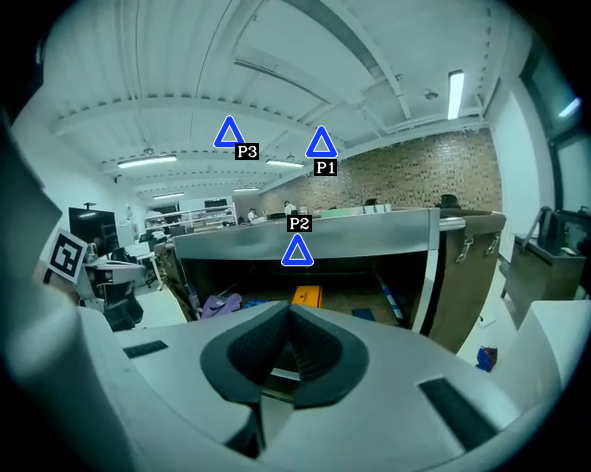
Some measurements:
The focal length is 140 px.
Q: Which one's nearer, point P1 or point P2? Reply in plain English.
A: Point P2 sits closer.
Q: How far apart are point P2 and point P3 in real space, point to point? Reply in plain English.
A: About 3.04 m, straight-line.
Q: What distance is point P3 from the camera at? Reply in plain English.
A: The depth is 2.19 m.
